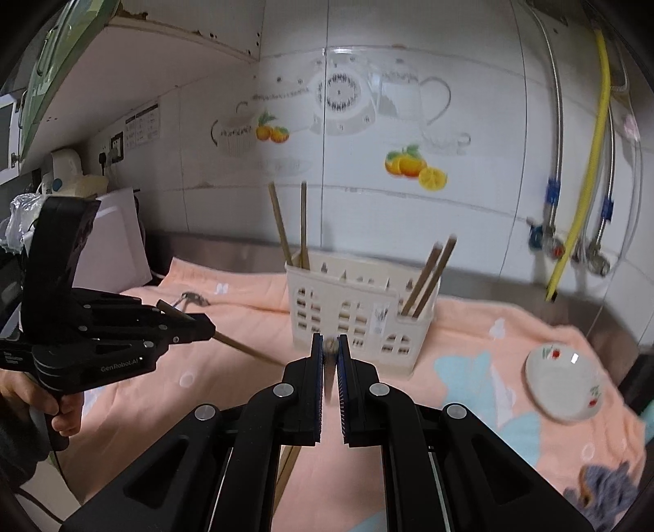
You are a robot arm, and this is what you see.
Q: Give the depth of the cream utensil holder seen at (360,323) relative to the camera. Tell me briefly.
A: Roughly 304 mm.
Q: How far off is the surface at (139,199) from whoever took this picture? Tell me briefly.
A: 523 mm or so.
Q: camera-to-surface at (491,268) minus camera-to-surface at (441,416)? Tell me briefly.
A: Around 302 mm deeper.
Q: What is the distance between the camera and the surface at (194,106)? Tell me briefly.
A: Looks like 371 mm.
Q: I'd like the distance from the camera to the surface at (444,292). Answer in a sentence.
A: I'd say 388 mm.
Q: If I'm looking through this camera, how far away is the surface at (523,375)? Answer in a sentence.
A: I'd estimate 297 mm.
